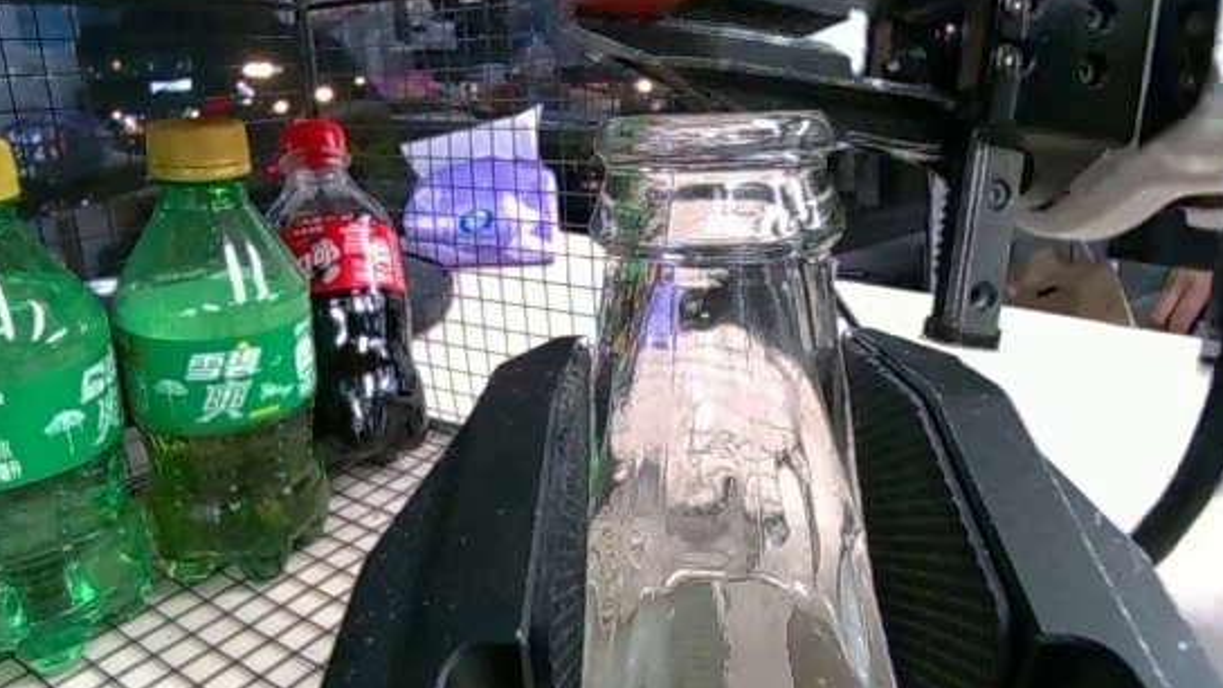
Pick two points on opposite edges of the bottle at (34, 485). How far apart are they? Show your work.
Real span ≈ 13.5 cm
Edges: (34, 239), (34, 668)
Span in the image = 668 − 239 = 429 px
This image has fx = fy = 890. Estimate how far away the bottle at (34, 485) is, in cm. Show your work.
Depth = focal length × real span / span in the image = 890 × 13.5 / 429 = 28.0 cm
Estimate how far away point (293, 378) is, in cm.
31.6
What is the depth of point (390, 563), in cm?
6.8
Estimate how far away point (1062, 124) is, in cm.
14.8
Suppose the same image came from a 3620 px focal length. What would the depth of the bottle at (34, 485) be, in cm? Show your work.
Depth = focal length × real span / span in the image = 3620 × 13.5 / 429 = 113.9 cm
